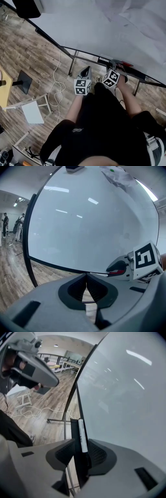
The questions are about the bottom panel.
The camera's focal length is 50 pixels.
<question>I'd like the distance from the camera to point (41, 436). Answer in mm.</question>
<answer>Maybe 656 mm.</answer>
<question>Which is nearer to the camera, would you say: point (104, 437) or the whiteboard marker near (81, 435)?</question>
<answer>Point (104, 437) is closer to the camera.</answer>
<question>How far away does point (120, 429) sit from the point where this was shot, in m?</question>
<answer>About 0.069 m from the camera.</answer>
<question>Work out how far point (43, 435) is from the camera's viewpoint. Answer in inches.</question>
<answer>26.5 in from the camera.</answer>
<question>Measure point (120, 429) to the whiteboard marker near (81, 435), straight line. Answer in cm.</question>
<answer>~10.9 cm</answer>
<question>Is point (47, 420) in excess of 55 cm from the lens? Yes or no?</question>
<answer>Yes.</answer>
